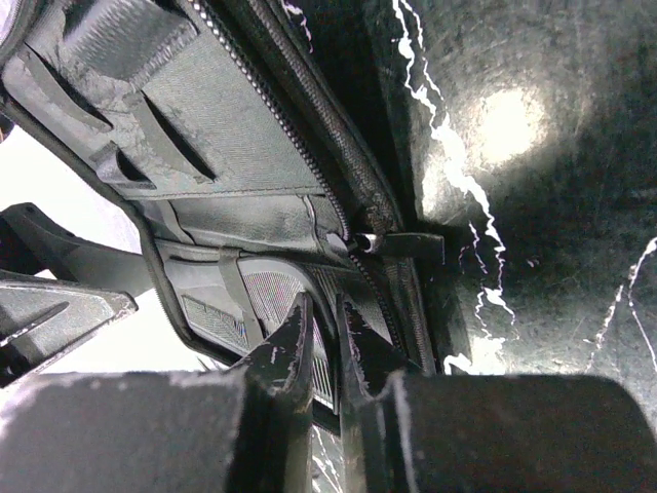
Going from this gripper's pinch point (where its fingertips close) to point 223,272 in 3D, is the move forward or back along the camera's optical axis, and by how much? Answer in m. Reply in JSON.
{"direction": "forward", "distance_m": 0.060}

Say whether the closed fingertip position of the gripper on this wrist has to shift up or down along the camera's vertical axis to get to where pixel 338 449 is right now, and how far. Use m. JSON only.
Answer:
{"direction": "down", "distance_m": 0.098}

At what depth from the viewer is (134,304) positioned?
0.746 feet

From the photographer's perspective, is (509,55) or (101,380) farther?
(509,55)

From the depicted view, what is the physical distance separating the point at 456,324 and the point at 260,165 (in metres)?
0.083

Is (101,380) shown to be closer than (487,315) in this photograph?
Yes

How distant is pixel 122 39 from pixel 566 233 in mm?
127

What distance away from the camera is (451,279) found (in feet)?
0.405

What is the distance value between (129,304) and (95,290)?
0.020m

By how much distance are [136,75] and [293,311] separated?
0.299 ft

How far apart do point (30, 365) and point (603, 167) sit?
0.277m

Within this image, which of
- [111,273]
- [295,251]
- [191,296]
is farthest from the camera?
[111,273]

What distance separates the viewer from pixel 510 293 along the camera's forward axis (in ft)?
0.365

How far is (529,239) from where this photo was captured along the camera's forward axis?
0.101m

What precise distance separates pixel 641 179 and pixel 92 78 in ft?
0.573

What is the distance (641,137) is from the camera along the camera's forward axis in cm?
7.6

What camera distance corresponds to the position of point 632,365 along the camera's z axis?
9.7 cm

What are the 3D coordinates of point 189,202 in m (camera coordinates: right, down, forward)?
(-0.072, -0.024, 0.201)

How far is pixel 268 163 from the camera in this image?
0.130 meters

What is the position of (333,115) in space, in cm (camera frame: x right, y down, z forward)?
(0.0, -3.3, 9.9)

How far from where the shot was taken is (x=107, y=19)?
0.103m

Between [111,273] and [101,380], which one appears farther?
[111,273]

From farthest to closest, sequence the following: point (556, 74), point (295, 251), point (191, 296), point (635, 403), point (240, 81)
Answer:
point (191, 296)
point (295, 251)
point (240, 81)
point (556, 74)
point (635, 403)

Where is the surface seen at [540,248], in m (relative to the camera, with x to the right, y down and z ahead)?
(0.052, -0.001, 0.100)

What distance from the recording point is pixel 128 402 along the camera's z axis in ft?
0.106

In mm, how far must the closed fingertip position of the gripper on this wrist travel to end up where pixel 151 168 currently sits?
111

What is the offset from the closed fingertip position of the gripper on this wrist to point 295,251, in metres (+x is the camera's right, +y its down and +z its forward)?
(-0.013, -0.019, 0.011)
